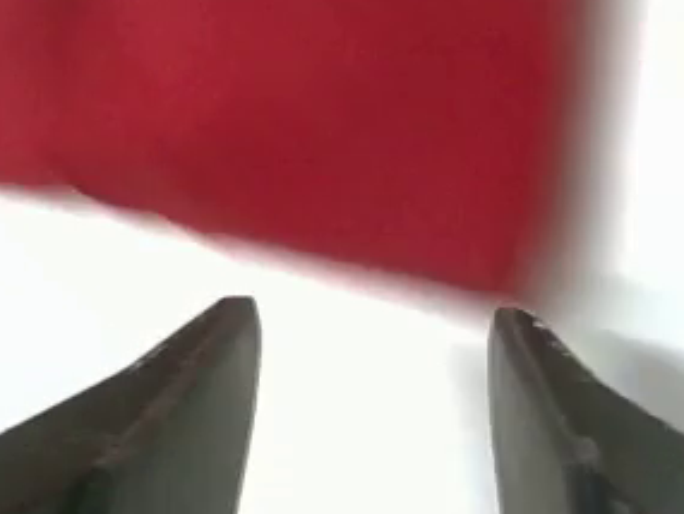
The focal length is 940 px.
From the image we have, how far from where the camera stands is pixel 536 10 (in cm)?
16.6

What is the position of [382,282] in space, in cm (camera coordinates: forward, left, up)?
(20.2, -0.9, -0.5)

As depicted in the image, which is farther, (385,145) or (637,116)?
(385,145)

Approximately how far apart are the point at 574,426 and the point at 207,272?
0.166 m

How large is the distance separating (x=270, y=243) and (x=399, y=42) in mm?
57

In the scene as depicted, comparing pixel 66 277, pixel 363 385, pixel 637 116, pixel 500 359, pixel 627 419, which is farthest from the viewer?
pixel 66 277

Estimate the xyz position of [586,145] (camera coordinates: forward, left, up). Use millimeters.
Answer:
(169, -45, 20)

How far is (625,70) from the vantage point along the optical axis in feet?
0.533

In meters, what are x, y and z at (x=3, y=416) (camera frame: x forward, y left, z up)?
(0.334, 0.116, -0.055)

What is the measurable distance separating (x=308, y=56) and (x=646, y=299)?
0.277 ft

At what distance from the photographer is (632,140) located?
163 mm

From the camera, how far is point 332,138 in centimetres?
19.6

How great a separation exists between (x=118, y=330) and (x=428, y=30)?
0.477 ft

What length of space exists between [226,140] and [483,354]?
0.246 ft

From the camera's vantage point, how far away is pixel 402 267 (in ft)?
0.631

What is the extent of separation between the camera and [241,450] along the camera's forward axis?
152 millimetres

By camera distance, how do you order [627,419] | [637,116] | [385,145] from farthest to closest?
1. [385,145]
2. [637,116]
3. [627,419]

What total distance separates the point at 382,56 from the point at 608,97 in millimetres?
46

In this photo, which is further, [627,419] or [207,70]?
[207,70]

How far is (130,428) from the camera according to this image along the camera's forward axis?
0.315ft

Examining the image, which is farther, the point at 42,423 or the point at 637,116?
the point at 637,116

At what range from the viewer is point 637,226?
165 mm

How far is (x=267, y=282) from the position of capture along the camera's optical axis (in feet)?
0.766
